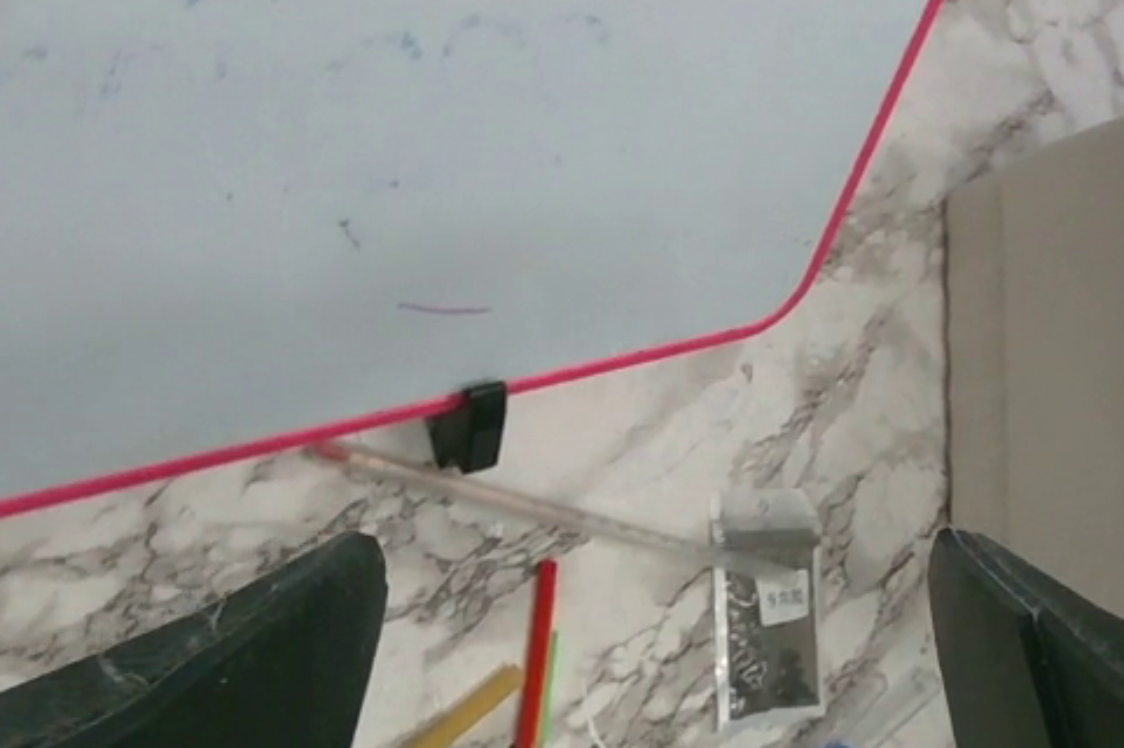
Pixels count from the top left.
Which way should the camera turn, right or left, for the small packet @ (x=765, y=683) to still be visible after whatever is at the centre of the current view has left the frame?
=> Right
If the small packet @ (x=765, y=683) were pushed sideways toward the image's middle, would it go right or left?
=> Left
